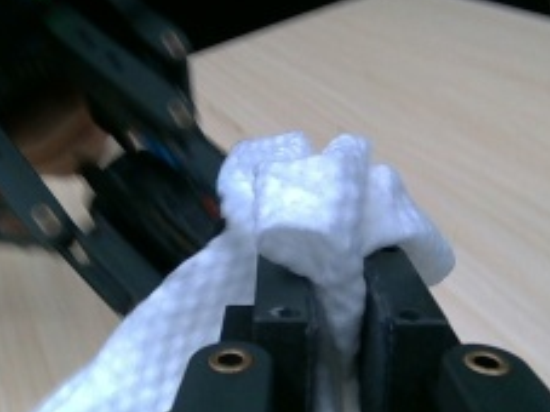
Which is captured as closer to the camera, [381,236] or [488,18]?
[381,236]

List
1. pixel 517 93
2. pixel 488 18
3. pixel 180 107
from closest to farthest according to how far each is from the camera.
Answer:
pixel 180 107 → pixel 517 93 → pixel 488 18

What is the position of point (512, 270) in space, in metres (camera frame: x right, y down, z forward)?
(0.119, 0.032, 0.262)

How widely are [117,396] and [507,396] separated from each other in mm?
59

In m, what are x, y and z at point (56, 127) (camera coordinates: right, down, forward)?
(-0.075, -0.027, 0.184)

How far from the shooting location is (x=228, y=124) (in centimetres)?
42.0

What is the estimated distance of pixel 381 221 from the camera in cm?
9.5

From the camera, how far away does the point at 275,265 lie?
8.8cm

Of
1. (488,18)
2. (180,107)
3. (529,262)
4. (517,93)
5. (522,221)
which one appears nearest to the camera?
(180,107)

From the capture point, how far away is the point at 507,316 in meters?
0.241

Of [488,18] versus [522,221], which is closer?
[522,221]

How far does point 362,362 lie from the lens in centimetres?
8.4

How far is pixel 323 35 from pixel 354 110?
162mm

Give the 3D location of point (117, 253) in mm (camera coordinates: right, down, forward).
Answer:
(-40, 12, 134)

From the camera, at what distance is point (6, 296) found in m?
0.298

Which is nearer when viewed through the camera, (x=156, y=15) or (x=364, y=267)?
(x=364, y=267)

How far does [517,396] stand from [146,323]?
0.202 feet

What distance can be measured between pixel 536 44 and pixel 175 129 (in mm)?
414

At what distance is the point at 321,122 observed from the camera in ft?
1.326

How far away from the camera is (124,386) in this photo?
0.085m

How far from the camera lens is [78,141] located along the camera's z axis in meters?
0.199

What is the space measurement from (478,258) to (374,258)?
0.660ft

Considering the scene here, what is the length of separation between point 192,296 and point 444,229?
0.736 ft
